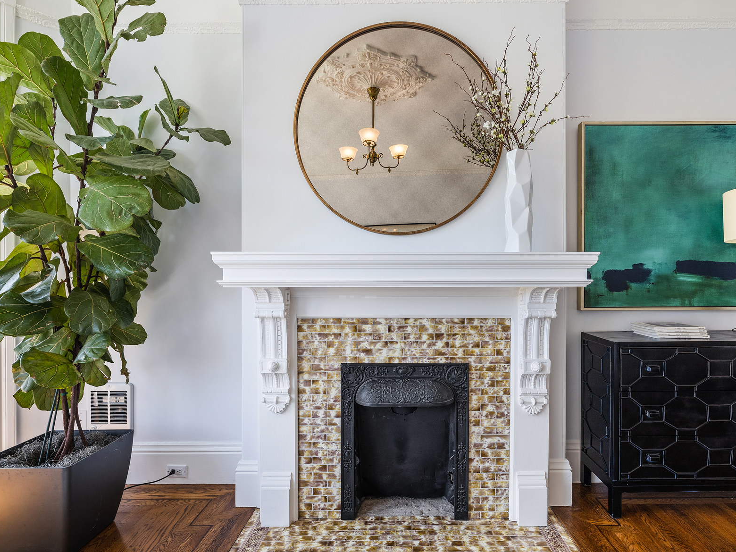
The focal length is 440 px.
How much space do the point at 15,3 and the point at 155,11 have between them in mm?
651

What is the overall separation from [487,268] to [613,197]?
107 centimetres

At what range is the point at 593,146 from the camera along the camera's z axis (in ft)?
7.67

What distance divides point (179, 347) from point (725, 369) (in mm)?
2798

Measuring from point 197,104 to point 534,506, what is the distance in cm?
272

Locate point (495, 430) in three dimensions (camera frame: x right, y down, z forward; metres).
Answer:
(0.62, 0.74, 2.03)

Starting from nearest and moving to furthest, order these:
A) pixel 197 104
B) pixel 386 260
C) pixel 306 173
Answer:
pixel 386 260 → pixel 306 173 → pixel 197 104

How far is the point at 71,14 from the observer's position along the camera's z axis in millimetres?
2579

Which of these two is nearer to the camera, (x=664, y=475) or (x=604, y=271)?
(x=664, y=475)

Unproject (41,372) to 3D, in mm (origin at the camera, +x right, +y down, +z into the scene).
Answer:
(-1249, 377, 1781)

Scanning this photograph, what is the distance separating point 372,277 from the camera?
1864mm

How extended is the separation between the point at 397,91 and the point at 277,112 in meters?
0.59

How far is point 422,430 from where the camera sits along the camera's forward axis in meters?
2.15

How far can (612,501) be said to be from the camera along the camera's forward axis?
6.45 feet

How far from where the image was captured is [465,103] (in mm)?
2093

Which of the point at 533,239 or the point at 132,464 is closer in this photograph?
the point at 533,239

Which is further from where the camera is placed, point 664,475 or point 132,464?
point 132,464

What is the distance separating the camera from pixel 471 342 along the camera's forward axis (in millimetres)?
2052

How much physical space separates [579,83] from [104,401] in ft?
10.5

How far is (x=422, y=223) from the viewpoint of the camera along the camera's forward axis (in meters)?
2.11

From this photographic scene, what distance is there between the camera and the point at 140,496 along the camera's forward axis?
2.37 meters

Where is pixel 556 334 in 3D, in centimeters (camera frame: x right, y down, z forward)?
(98, 30, 217)

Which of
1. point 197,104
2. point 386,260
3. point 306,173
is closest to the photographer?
point 386,260
